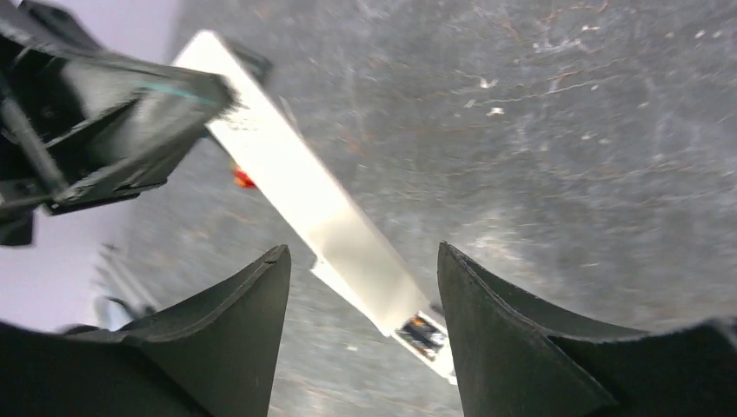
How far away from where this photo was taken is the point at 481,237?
278 millimetres

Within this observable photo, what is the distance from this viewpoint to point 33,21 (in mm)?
166

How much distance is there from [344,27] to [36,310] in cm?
72.2

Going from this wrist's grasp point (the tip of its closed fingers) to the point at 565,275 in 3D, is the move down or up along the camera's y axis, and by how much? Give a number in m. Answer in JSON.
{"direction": "down", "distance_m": 0.026}

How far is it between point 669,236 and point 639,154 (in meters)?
0.05

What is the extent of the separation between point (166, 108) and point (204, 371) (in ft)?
0.42

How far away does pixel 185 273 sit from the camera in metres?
0.53

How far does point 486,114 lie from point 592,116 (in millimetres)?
71

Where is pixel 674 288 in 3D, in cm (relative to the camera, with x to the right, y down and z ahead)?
(17.3, 4.5, 20.8)

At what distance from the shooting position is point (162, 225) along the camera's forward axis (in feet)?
1.91

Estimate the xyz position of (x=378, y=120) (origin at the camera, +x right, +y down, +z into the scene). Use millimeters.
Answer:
(11, -82, 347)

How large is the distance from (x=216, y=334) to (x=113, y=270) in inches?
29.20

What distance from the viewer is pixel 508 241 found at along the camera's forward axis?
0.27 metres

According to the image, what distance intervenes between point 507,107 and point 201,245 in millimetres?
421

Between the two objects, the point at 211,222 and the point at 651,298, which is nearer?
the point at 651,298

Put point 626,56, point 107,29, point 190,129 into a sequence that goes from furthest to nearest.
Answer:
1. point 107,29
2. point 626,56
3. point 190,129

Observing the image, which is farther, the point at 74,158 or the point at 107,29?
the point at 107,29

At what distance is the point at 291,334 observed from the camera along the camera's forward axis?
1.267 feet

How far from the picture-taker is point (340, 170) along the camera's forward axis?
0.37 metres

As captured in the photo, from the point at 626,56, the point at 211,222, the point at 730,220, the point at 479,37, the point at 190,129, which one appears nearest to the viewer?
the point at 190,129

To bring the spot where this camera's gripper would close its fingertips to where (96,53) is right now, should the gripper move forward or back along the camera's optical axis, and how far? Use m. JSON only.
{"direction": "forward", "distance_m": 0.019}

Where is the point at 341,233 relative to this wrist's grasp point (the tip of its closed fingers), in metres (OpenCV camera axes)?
(-0.009, -0.007, 0.010)

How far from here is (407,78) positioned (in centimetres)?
33.3

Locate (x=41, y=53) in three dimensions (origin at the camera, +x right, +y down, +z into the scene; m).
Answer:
(-0.139, -0.067, 0.159)

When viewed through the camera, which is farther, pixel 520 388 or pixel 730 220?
pixel 730 220

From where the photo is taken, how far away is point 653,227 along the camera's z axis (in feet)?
0.71

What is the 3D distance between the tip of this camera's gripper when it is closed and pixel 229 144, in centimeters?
7.4
